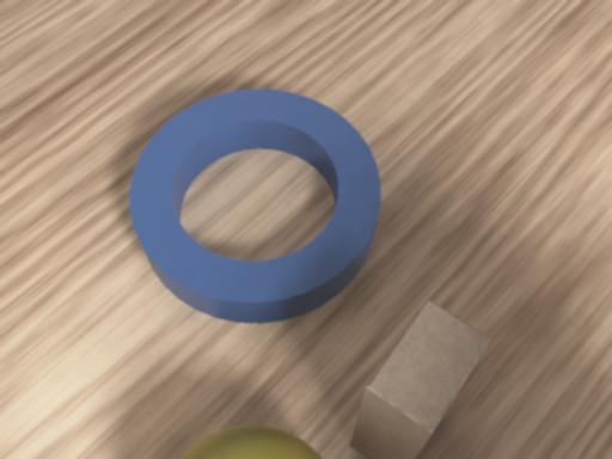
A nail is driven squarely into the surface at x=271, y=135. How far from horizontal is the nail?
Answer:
0°.
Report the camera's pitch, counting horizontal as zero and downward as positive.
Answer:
61°.
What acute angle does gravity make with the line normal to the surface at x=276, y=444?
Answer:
48°.
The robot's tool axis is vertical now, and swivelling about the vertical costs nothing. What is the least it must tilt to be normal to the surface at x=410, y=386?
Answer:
0°.
